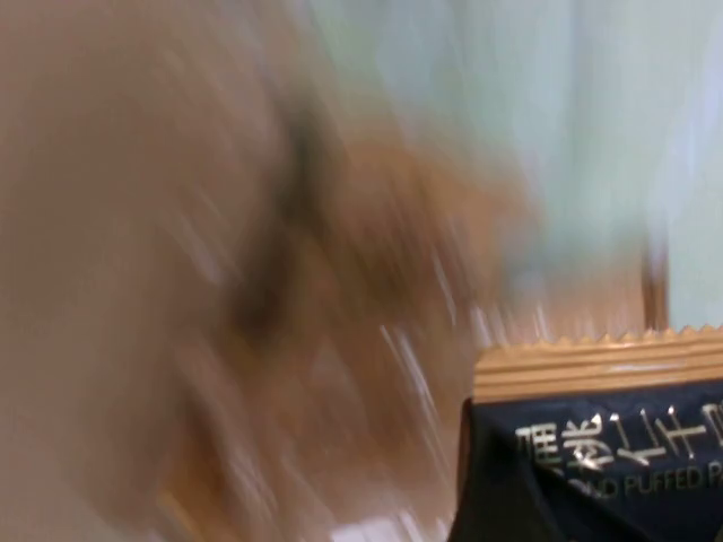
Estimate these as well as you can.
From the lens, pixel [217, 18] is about 22.5cm away.
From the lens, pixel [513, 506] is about 7.9cm away.
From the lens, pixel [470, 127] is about 22.0cm away.
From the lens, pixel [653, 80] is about 20.5cm away.
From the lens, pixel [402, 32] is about 21.8cm away.
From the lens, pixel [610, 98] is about 20.9cm away.
